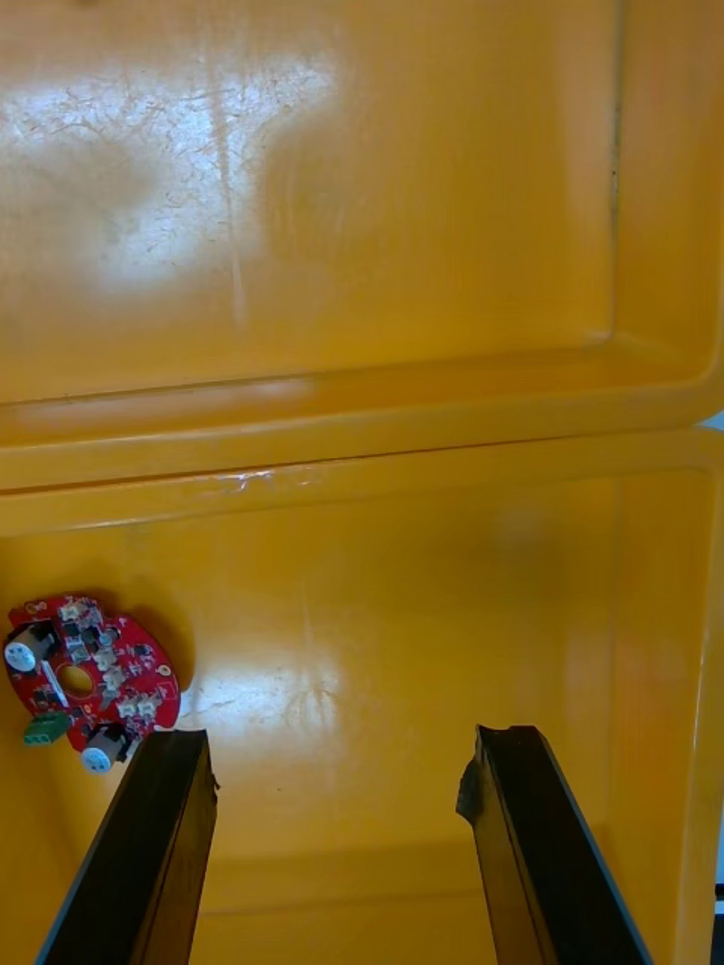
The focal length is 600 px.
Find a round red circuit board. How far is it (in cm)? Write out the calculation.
Position in the image: (127, 674)
Opposite edges: (55, 596), (112, 721)
Apparent size = √((112 - 55)² + (721 - 596)²) = 137 px
Real size ≈ 6.8 cm
Depth = focal length × real size / apparent size = 600 × 6.8 / 137 = 29.8 cm
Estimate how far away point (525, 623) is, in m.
0.287
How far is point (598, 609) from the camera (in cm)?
28.5
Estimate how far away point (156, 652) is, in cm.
27.3
